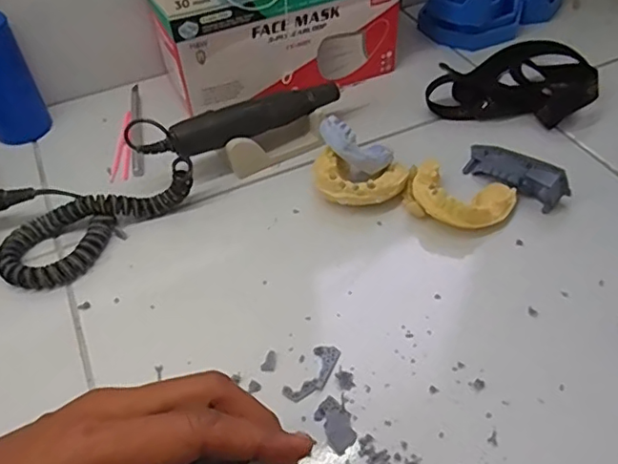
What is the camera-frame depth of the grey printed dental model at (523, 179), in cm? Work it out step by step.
Edge pixels: (471, 146), (570, 194)
Physical span parallel to the image plane ≈ 8.3 cm
Apparent span = √((570 - 471)² + (194 - 146)²) = 110 px
Focal length ≈ 570 px
Depth = focal length · physical span / apparent span = 570 · 8.3 / 110 = 43.0 cm
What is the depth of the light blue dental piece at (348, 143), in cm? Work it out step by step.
Edge pixels: (319, 124), (389, 165)
Physical span parallel to the image plane ≈ 6.1 cm
Apparent span = √((389 - 319)² + (165 - 124)²) = 81 px
Depth = focal length · physical span / apparent span = 570 · 6.1 / 81 = 42.9 cm
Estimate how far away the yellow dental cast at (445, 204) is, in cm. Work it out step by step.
Edge pixels: (409, 181), (508, 215)
Physical span parallel to the image plane ≈ 7.7 cm
Apparent span = √((508 - 409)² + (215 - 181)²) = 105 px
Depth = focal length · physical span / apparent span = 570 · 7.7 / 105 = 41.8 cm
